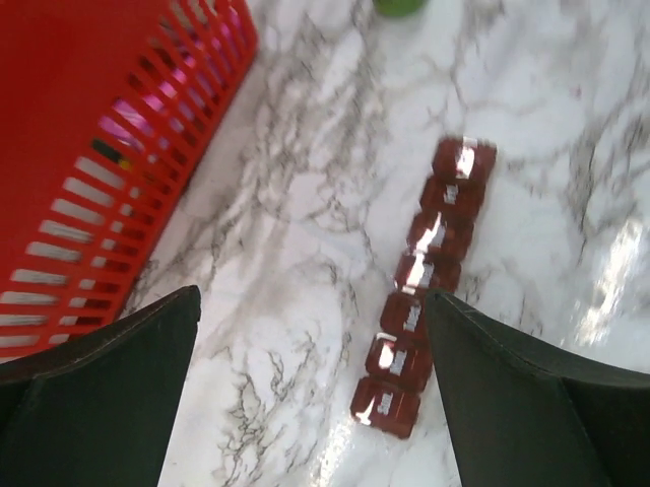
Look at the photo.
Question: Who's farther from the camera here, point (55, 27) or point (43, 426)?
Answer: Point (55, 27) is farther.

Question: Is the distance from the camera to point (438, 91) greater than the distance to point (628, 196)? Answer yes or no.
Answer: Yes.

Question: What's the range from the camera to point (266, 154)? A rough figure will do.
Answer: Looks like 34 cm.

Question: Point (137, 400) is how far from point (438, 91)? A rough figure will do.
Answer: I get 30 cm.

